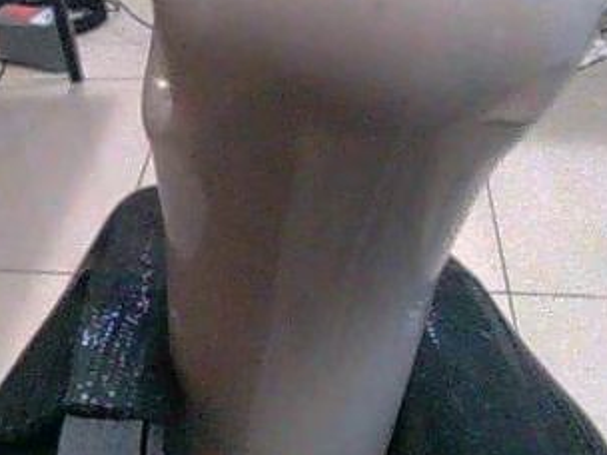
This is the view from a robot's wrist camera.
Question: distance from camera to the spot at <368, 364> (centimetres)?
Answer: 6.1

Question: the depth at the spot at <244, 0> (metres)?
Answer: 0.059

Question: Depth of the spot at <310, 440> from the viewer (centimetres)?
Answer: 6.6

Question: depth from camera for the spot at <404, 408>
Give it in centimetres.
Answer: 6.8

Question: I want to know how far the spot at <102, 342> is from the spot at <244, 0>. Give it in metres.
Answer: 0.027

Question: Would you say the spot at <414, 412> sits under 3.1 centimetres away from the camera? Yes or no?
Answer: No

